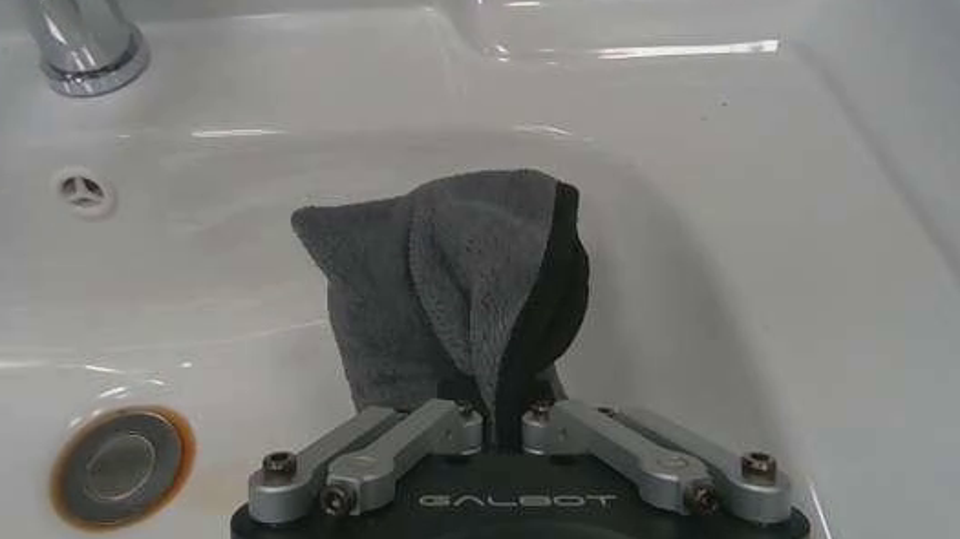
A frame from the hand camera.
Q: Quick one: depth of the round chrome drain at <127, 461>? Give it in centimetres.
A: 34.5 centimeters
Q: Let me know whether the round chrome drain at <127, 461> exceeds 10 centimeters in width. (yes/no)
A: no
